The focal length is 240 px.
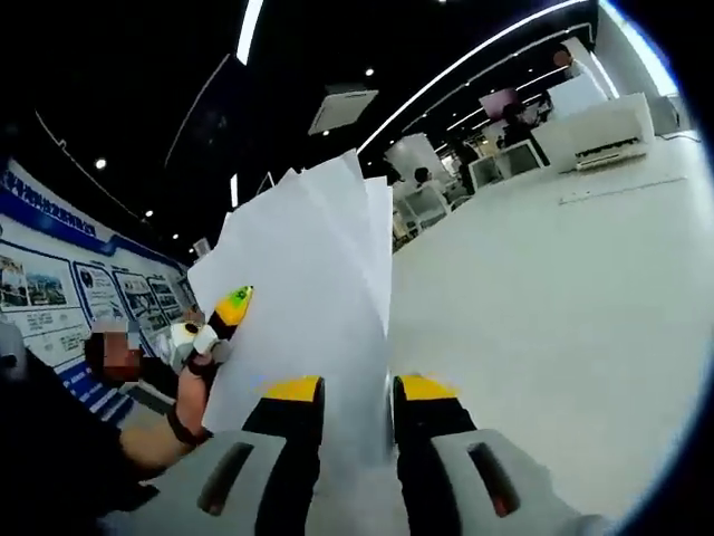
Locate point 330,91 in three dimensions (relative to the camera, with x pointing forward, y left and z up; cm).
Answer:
(238.6, 35.1, 234.7)

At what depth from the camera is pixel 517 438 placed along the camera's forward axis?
2.78 inches

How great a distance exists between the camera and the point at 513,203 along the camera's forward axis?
447 millimetres

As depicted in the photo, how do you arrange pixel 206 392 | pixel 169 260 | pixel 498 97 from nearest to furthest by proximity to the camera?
pixel 206 392 → pixel 498 97 → pixel 169 260

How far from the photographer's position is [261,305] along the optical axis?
22.6 cm

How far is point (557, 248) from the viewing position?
189mm

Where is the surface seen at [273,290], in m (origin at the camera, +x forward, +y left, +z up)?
(0.223, 0.083, -0.019)

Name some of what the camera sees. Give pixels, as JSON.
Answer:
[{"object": "white printer-like box", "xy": [611, 118]}, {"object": "white table", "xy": [557, 335]}]

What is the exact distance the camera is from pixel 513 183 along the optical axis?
2.246 ft

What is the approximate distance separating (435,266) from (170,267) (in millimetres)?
5313

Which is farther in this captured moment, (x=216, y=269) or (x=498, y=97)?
(x=498, y=97)

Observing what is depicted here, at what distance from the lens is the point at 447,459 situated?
0.046m

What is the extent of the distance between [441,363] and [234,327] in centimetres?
21.0

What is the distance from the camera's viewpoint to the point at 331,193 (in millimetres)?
225

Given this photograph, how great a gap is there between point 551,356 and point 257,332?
9.87 inches

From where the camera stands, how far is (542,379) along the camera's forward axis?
9.0 cm

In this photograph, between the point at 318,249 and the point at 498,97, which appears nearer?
the point at 318,249

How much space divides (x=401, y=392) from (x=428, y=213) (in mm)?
3018
